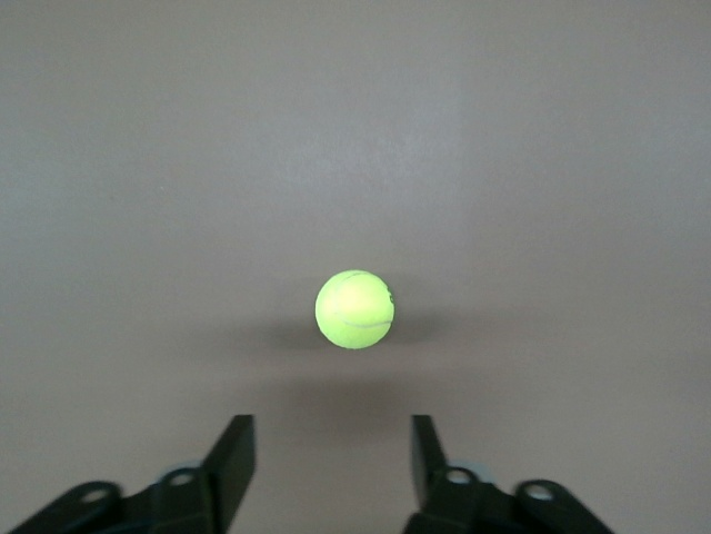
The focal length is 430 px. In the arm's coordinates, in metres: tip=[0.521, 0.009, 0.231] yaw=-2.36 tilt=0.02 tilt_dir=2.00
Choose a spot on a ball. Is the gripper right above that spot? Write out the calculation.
Ball: at (356, 309)
Going straight down, the gripper lands at: (348, 322)
Error right in the image ≈ 0.006 m
Error up in the image ≈ 0.011 m
Image right, in the arm's axes = (cos(yaw), sin(yaw)) = (cos(-2.36), sin(-2.36)) = (-0.710, -0.704)
Image up, in the arm's axes = (-sin(yaw), cos(yaw)) = (0.704, -0.710)
Move = error right × image right + error up × image up = 0.006 × (-0.710, -0.704) + 0.011 × (0.704, -0.710) = (0.003, -0.012) m
Target = tip + move = (0.521, 0.009) + (0.003, -0.012) = (0.524, -0.003) m
Distance to move = √(0.003² + (-0.012)²) = 0.012 m
Lined up (within 0.02 m)? 0.012 < 0.02, so yes
